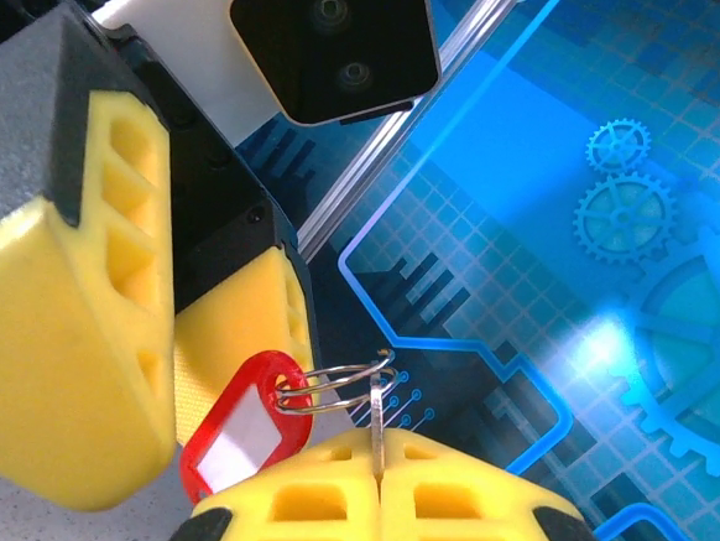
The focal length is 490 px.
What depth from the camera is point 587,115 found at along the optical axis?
688 millimetres

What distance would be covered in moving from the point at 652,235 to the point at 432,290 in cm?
32.3

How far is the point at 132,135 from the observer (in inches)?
3.36

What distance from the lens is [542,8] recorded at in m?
0.768

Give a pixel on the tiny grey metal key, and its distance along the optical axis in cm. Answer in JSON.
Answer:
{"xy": [379, 421], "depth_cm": 8.2}

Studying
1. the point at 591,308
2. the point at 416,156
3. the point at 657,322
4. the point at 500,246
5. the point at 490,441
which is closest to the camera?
the point at 657,322

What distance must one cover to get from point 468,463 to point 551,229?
66.8cm

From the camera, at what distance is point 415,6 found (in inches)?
4.31

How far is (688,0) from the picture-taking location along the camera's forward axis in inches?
25.01

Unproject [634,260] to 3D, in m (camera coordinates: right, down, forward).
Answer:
(0.352, -0.013, 0.609)

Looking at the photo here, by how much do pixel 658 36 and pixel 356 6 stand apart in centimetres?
72.7

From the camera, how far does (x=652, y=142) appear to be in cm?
62.6

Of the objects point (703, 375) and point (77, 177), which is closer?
point (77, 177)

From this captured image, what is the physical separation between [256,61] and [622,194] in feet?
2.102

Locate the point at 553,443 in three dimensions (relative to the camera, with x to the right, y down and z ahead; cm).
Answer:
(25.2, 22.5, 61.9)

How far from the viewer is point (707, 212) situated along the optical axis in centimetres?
57.0

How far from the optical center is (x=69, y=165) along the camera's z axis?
0.065 metres

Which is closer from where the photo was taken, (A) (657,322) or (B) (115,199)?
(B) (115,199)
